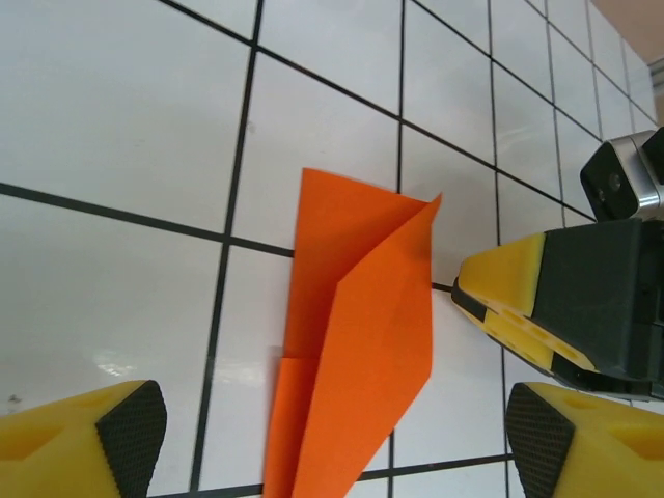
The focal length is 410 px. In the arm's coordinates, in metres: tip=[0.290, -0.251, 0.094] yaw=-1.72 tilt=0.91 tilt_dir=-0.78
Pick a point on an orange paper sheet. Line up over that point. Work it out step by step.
Orange paper sheet: pixel (356, 362)
Where the gripper would land: (203, 378)
Offset right in the image ≈ 0.072 m
Offset up in the image ≈ 0.005 m
Image right, in the arm's axes = (cos(yaw), sin(yaw)) = (cos(-1.72), sin(-1.72)) = (-0.149, -0.989)
Image up, in the arm's axes = (-sin(yaw), cos(yaw)) = (0.989, -0.149)
Move = offset right * image right + offset up * image up = 0.072 * (-0.149, -0.989) + 0.005 * (0.989, -0.149) = (-0.006, -0.072) m
Target = tip + move = (0.290, -0.251) + (-0.006, -0.072) = (0.284, -0.323) m
Distance to move = sqrt((-0.006)^2 + (-0.072)^2) = 0.072 m
Lined up before the move (within 0.02 m)? 0.072 >= 0.02, so no
